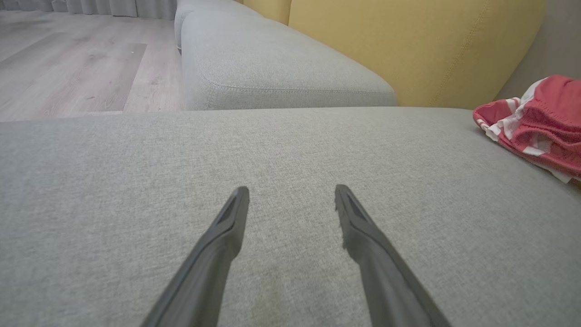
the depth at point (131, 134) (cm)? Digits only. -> 20.3
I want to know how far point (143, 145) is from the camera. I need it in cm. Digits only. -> 18.8
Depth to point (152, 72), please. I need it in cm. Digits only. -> 128.5
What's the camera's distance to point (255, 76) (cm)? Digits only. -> 48.0
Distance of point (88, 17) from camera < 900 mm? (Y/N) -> N.
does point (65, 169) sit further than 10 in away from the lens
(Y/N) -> N.
